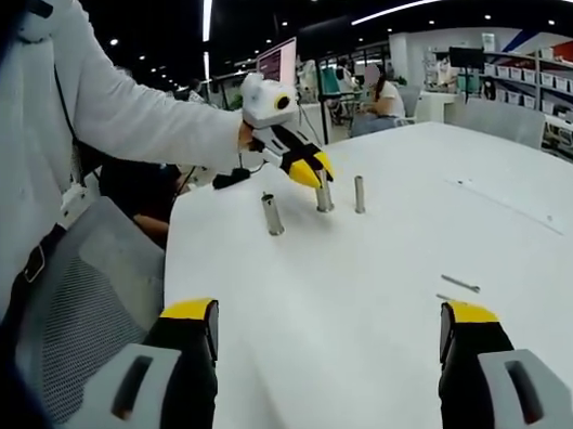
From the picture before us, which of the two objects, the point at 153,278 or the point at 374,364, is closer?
the point at 374,364

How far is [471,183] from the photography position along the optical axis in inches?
14.53

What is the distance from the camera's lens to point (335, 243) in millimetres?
321

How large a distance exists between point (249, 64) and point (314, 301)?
6.02 meters

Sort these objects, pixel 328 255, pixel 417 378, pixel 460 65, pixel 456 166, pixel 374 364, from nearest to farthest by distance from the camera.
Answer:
pixel 417 378, pixel 374 364, pixel 328 255, pixel 456 166, pixel 460 65

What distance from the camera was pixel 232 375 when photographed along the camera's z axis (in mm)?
179

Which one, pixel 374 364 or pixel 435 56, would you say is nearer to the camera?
pixel 374 364

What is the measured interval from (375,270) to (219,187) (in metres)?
0.47

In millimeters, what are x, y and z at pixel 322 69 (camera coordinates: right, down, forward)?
(269, -1237, 1667)

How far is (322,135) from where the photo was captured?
85.11 inches

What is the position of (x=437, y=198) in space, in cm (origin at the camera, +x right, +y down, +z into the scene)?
(27.5, -2.7, 35.6)

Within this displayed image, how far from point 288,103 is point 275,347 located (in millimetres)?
318

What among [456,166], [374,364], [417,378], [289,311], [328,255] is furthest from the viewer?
[456,166]

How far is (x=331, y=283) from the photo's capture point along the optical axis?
25.9cm

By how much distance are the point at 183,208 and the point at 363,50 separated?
21.278 feet

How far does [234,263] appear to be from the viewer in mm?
328

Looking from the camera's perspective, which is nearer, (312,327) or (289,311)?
(312,327)

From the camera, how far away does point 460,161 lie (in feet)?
1.54

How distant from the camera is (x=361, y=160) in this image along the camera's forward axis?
23.01 inches

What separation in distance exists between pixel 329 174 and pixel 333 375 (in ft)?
0.83

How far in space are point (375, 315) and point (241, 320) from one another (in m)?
0.15

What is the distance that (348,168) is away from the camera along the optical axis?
55.5cm

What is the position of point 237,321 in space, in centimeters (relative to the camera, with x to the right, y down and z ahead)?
(-5.8, 12.1, 23.8)
